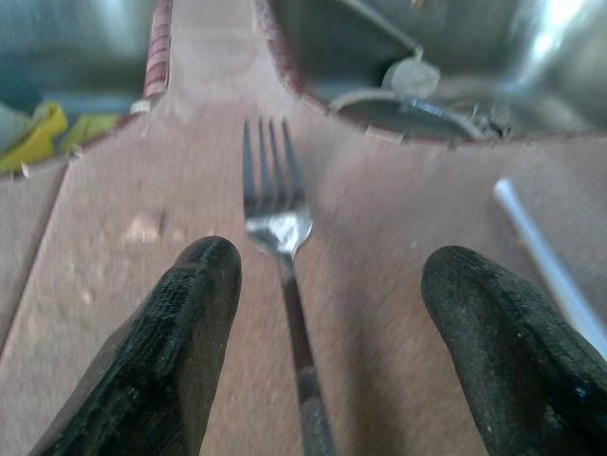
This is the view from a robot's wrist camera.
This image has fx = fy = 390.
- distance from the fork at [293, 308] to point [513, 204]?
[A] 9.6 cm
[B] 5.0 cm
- A
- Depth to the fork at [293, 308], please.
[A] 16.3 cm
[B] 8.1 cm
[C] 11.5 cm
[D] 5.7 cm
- C
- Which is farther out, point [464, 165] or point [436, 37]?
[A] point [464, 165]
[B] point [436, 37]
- B
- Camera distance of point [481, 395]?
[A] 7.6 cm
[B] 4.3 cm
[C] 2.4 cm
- A
